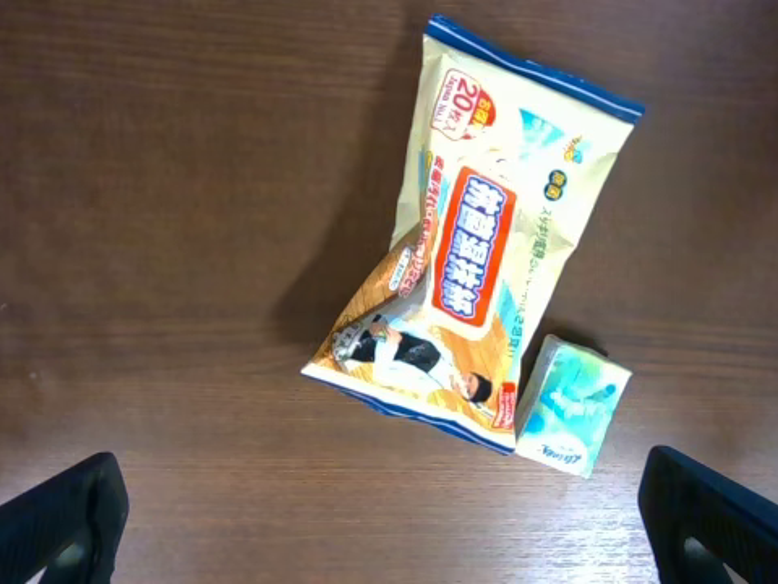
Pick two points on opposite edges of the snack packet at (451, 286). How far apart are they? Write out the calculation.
True span ~ 21.7 cm
Edge pixels: (402, 416), (536, 64)
Apparent span = sqrt((536 - 402)**2 + (416 - 64)**2) = 377 px
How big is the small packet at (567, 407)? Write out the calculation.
True span ~ 7.4 cm
Edge pixels: (545, 463), (590, 350)
Apparent span = sqrt((590 - 545)**2 + (463 - 350)**2) = 122 px
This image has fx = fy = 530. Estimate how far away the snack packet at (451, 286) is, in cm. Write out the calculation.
Depth = focal length * true span / apparent span = 530 * 21.7 / 377 = 30.5 cm
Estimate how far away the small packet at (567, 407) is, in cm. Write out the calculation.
Depth = focal length * true span / apparent span = 530 * 7.4 / 122 = 32.1 cm
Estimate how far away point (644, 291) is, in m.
0.34
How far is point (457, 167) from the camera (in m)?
0.29
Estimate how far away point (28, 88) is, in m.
0.30
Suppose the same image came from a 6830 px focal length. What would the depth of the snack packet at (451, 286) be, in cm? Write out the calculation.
Depth = focal length * true span / apparent span = 6830 * 21.7 / 377 = 393.1 cm
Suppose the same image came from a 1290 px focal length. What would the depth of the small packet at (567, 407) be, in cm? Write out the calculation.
Depth = focal length * true span / apparent span = 1290 * 7.4 / 122 = 78.2 cm
